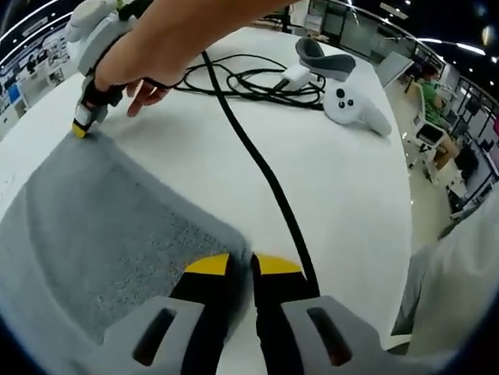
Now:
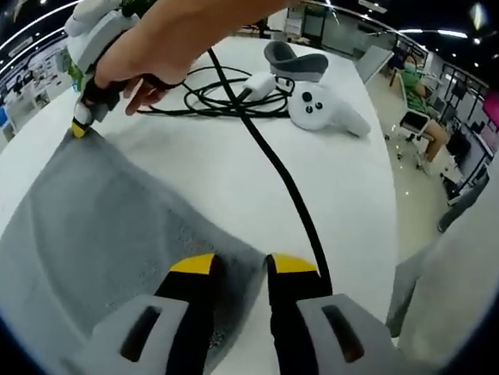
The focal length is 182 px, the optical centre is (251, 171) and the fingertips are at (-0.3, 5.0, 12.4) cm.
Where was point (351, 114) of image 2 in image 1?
[376, 114]
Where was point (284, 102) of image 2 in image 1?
[317, 96]
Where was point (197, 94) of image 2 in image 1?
[238, 77]
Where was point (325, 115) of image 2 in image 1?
[355, 112]
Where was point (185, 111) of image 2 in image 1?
[228, 92]
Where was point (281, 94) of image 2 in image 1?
[313, 88]
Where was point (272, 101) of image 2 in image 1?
[306, 93]
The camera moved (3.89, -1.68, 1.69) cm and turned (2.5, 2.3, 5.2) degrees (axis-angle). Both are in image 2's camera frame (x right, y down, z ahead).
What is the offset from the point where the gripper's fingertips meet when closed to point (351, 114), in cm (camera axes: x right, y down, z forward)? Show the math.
Same point in image 1: (376, 114)
Lens distortion: too large to triangulate
Estimated depth ≈ 22.6 cm
Right of the camera ≈ 14.6 cm
Down from the camera ≈ -8.3 cm
From the fingertips = (right, down, depth) - fingertips = (14.6, -8.3, 22.6) - (-0.3, 5.0, 12.4) = (14.9, -13.3, 10.2) cm
Between the fingers? no
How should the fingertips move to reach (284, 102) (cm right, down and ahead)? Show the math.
Same point in image 1: (317, 96)
Lens distortion: too large to triangulate
Estimated depth ≈ 28.7 cm
Right of the camera ≈ 5.7 cm
Down from the camera ≈ -11.6 cm
From the fingertips = (right, down, depth) - fingertips = (5.7, -11.6, 28.7) - (-0.3, 5.0, 12.4) = (6.0, -16.6, 16.3) cm
Between the fingers? no
